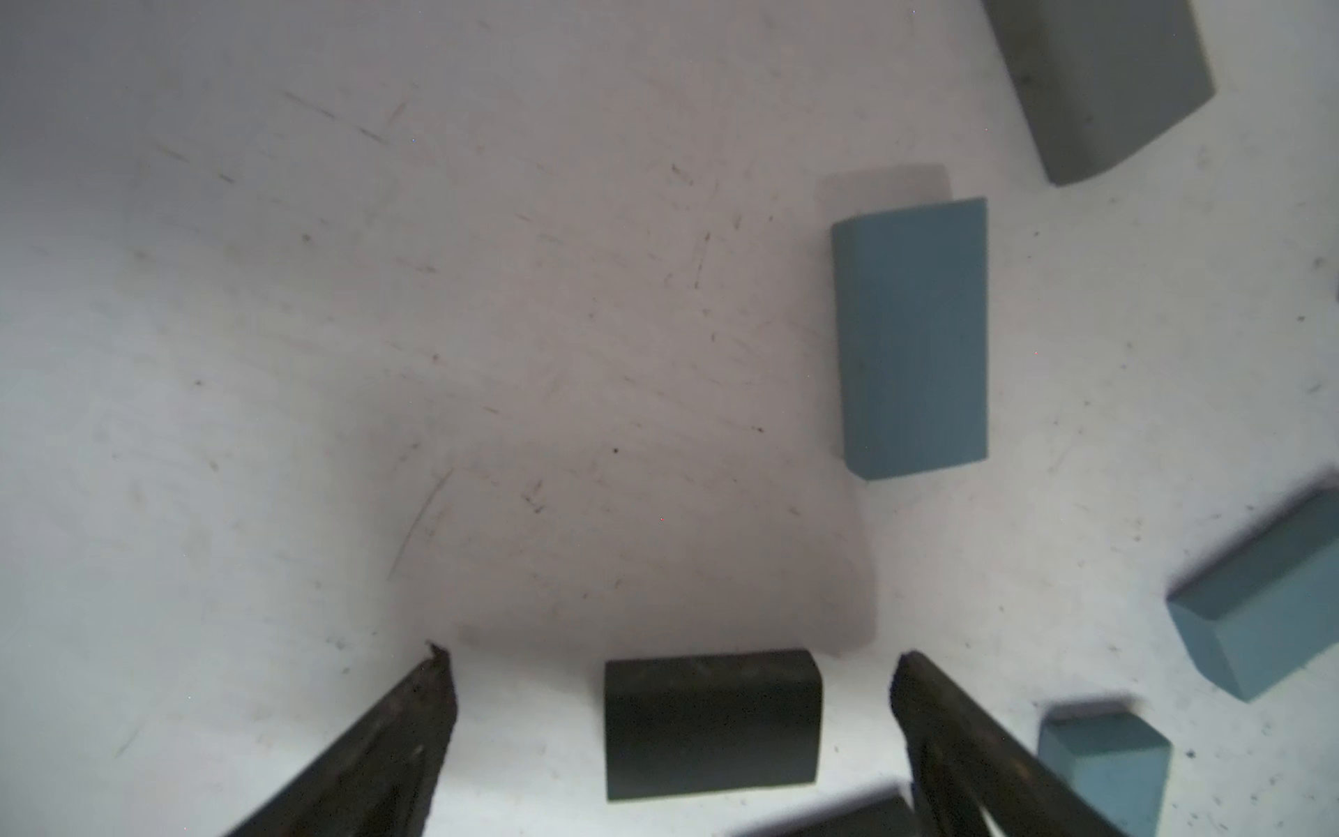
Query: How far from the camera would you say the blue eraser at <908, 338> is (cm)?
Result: about 8.3 cm
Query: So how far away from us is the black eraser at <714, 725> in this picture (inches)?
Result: about 3.7 in
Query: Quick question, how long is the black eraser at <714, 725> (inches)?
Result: about 1.7 in
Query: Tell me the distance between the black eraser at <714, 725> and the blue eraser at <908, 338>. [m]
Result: about 0.079 m
